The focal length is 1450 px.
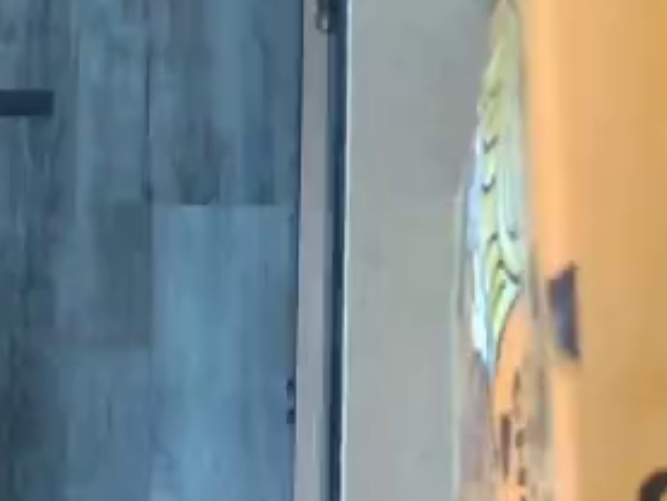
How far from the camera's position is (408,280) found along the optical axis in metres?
0.273

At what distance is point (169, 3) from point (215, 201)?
14.8cm

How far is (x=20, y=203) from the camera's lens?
101.0cm

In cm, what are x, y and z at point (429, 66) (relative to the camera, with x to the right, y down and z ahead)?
(1.9, -3.6, 28.3)

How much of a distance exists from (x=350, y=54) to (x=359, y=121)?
0.046 feet

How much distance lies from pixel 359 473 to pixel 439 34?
8.7 centimetres

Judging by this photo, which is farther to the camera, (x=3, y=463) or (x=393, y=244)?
(x=3, y=463)

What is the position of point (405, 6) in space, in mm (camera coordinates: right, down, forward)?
(14, -48, 286)

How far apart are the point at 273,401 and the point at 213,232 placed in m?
0.124

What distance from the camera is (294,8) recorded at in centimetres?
105.4

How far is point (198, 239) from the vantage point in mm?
1010

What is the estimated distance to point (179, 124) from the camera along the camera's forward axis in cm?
102.8

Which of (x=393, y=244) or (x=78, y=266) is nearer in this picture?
(x=393, y=244)

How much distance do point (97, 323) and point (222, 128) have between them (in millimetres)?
161

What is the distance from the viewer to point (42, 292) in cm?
99.6

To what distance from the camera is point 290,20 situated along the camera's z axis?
3.450 ft

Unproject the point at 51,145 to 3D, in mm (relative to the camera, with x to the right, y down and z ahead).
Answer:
(-193, -72, 1020)

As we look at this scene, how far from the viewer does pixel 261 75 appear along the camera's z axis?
3.411 ft

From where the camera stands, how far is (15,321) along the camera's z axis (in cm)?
99.0

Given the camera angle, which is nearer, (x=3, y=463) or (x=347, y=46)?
(x=347, y=46)

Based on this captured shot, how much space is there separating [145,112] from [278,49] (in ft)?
0.341
